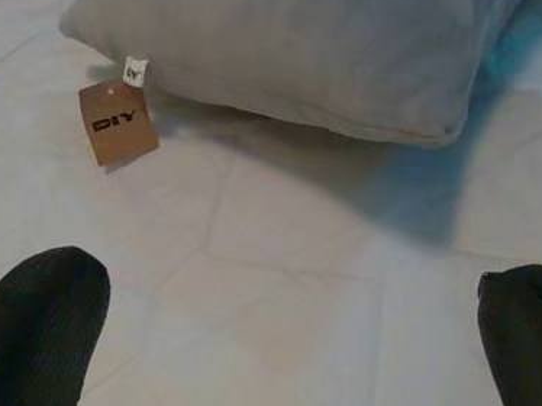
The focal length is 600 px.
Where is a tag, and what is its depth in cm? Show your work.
Position in the image: (115, 116)
Opposite edges: (105, 83), (130, 158)
Apparent size = √((130 - 105)² + (158 - 83)²) = 79 px
Actual size ≈ 4.6 cm
Distance from the camera = focal length × actual size / apparent size = 600 × 4.6 / 79 = 34.9 cm
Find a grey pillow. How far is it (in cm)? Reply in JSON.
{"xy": [344, 10], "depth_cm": 22.1}
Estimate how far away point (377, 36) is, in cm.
21.9
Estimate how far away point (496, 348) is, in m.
0.095
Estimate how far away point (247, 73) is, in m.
0.264
